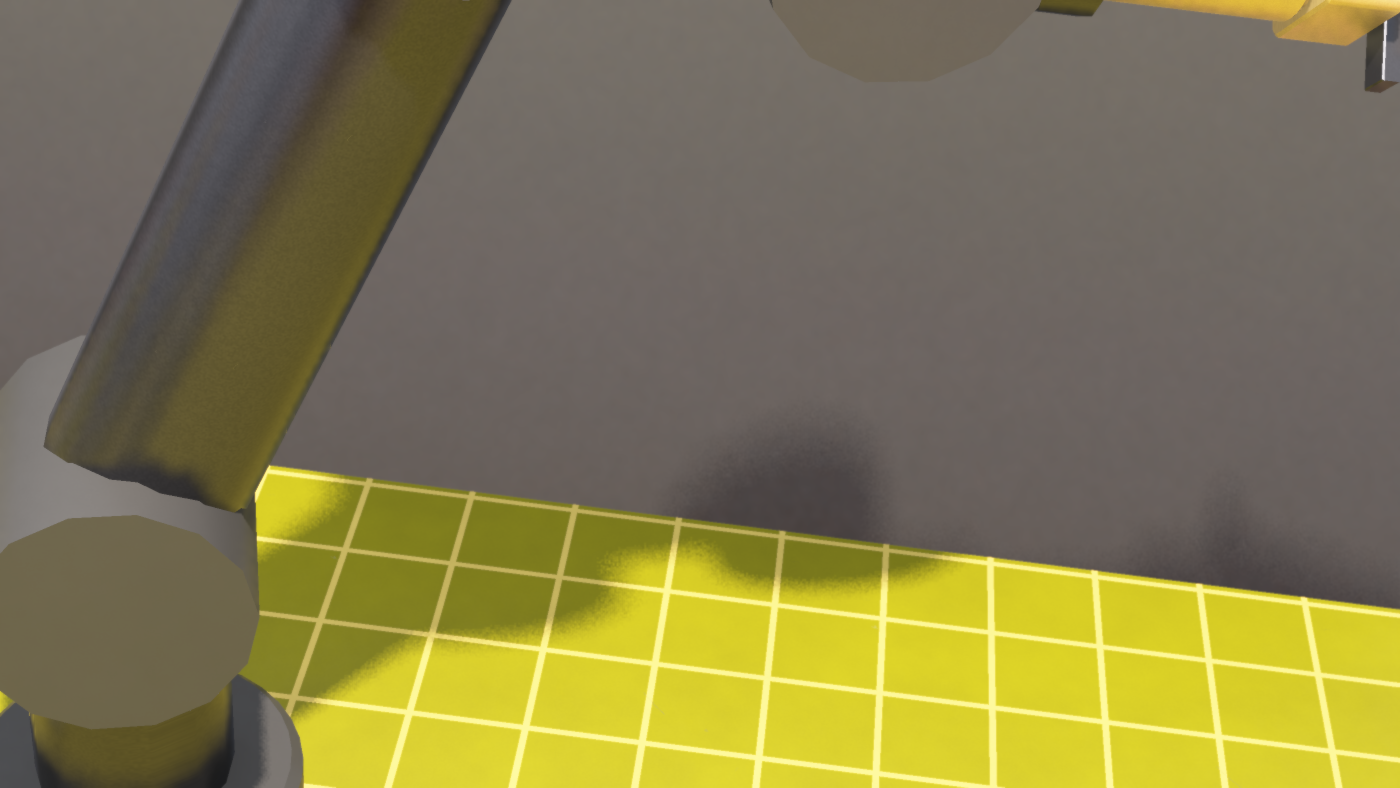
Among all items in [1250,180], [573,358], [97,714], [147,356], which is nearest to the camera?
[147,356]

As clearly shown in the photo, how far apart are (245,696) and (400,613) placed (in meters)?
0.108

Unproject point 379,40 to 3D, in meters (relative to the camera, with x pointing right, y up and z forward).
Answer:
(-0.087, 0.096, 0.620)

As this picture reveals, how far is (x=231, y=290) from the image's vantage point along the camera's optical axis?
0.661 m

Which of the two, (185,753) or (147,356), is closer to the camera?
(147,356)

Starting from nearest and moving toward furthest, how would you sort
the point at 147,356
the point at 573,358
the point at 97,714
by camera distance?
the point at 147,356 < the point at 97,714 < the point at 573,358

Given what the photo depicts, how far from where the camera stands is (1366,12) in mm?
693

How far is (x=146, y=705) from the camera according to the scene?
2.387 feet

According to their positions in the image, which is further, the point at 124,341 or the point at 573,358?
the point at 573,358

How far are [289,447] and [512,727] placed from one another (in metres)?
0.388

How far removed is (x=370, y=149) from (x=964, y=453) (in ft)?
1.974

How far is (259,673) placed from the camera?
2.939ft

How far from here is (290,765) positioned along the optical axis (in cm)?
80.9

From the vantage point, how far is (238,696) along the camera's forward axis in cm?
83.5

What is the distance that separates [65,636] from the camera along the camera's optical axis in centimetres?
70.5

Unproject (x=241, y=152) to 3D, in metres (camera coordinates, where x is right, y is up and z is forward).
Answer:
(-0.129, 0.068, 0.642)

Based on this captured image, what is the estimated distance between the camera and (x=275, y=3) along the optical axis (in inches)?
24.66

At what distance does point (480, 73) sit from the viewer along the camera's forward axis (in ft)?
3.566

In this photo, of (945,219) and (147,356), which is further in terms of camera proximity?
(945,219)

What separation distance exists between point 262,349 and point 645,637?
301mm

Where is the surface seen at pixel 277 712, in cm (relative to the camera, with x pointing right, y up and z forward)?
(-15.3, -11.5, 83.0)

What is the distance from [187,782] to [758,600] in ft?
0.890

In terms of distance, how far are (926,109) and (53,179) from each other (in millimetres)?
436
